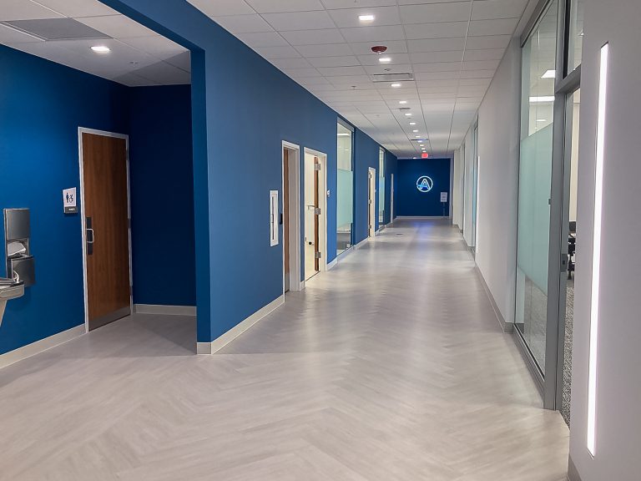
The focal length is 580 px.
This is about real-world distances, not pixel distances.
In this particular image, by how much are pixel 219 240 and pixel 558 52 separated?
3.23 m

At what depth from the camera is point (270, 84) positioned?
6.85m

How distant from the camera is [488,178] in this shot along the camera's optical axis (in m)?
8.20

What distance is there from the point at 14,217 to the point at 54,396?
1.78 meters

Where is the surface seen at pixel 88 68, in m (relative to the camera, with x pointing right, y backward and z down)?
(-2.37, -5.89, -1.76)

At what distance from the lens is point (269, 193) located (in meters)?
7.00

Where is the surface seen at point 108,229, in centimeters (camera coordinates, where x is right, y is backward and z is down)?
(-242, -659, -13)

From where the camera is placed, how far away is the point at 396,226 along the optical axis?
2225cm

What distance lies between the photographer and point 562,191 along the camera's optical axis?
3.78 m

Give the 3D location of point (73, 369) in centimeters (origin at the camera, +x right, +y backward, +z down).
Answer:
(-206, -483, 108)

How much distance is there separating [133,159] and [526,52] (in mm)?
4508

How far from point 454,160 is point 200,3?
21.4 m

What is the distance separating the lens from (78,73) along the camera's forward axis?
5.96 metres

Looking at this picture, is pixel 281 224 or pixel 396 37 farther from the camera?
pixel 281 224

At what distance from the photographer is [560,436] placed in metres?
3.44

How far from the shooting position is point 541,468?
120 inches

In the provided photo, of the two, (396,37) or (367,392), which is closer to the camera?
(367,392)

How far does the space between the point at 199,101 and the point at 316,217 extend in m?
5.25

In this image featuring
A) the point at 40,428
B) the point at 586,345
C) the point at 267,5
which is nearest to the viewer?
the point at 586,345

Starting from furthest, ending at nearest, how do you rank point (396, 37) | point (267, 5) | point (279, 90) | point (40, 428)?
point (279, 90), point (396, 37), point (267, 5), point (40, 428)

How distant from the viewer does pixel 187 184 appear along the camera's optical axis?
6848 mm

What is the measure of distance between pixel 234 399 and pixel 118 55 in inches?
135

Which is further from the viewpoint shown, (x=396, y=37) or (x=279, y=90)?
(x=279, y=90)
